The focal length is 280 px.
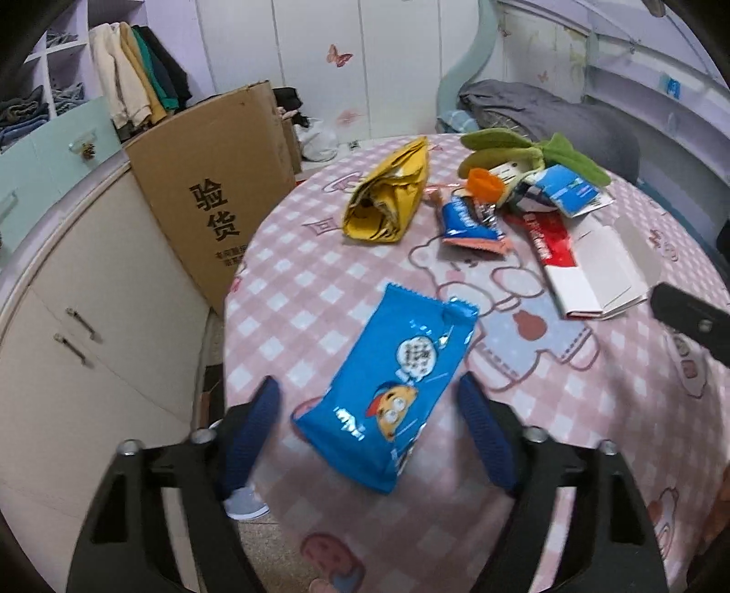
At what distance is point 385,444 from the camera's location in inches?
3.85

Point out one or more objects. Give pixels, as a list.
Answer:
- cabinet (82, 319)

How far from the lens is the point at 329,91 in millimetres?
1057

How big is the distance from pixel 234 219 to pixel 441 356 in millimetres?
838

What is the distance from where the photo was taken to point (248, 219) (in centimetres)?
78.7

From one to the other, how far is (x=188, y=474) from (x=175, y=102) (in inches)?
45.43

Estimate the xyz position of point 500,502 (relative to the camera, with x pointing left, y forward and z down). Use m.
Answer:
(-0.053, 0.082, 0.079)

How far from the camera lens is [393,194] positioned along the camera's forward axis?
0.167 m

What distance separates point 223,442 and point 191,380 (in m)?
0.951

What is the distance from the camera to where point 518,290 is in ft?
0.499

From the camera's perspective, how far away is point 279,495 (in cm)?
9.3

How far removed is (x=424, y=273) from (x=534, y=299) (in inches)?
2.75

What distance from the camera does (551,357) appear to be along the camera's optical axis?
12.1cm

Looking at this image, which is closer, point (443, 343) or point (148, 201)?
point (443, 343)

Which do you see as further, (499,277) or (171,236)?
(171,236)

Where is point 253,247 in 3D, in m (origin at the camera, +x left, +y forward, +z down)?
(0.090, 0.206, -0.046)

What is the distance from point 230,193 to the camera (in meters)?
0.705
